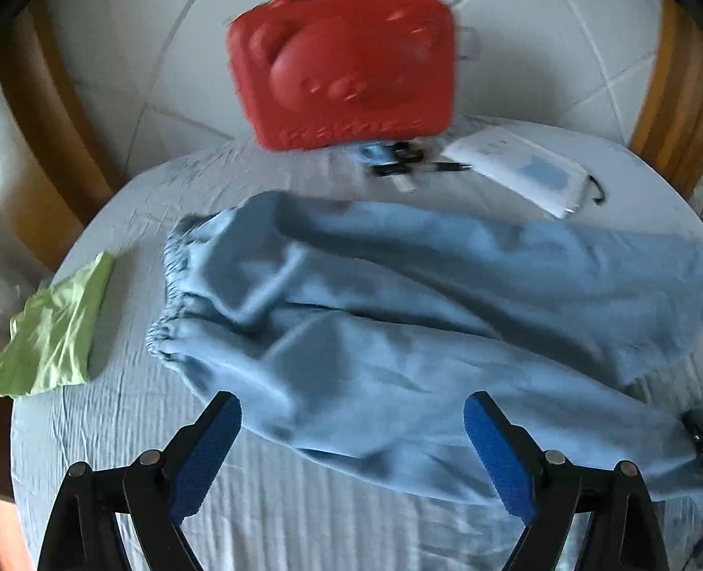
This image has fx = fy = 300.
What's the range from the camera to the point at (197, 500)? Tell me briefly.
6.2 cm.
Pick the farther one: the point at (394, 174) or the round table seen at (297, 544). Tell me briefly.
The point at (394, 174) sits farther back.
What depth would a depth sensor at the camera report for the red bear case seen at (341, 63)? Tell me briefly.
That's 29.1 cm.
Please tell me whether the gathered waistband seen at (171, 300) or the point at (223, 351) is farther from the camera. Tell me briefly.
The gathered waistband seen at (171, 300), it's more distant.
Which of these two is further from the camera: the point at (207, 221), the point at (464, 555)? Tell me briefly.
I'd go with the point at (207, 221).
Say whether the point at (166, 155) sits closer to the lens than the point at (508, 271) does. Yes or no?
no
